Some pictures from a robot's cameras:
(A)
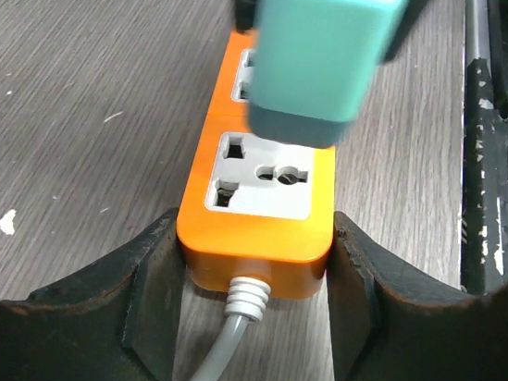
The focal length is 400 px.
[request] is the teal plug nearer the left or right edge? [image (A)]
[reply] Right.
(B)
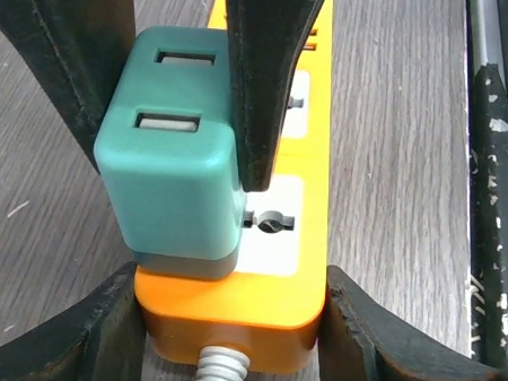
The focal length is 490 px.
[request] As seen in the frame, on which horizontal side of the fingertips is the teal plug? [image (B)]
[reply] Left.
